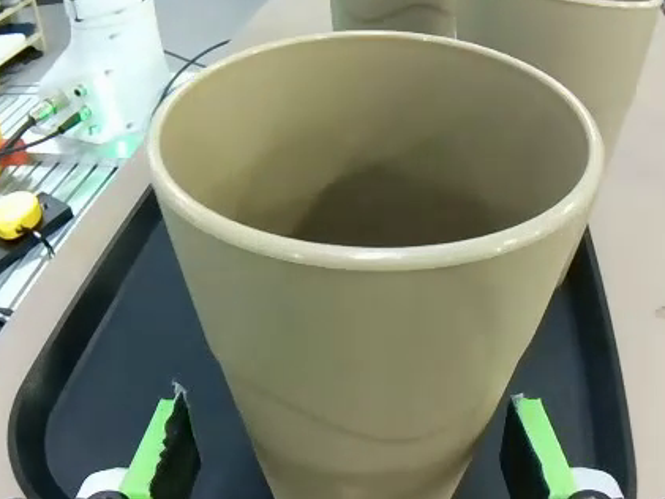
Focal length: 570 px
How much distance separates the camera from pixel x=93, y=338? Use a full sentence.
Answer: The distance between the lens and pixel x=93, y=338 is 10.6 inches.
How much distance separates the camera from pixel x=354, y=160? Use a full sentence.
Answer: The distance between the lens and pixel x=354, y=160 is 6.2 inches.
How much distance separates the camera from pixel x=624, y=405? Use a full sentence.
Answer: The distance between the lens and pixel x=624, y=405 is 8.5 inches.
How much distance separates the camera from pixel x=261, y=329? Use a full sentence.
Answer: The distance between the lens and pixel x=261, y=329 is 3.6 inches.
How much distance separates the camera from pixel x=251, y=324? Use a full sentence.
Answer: The distance between the lens and pixel x=251, y=324 is 3.6 inches.
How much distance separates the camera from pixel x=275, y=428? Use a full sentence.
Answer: The distance between the lens and pixel x=275, y=428 is 4.7 inches.
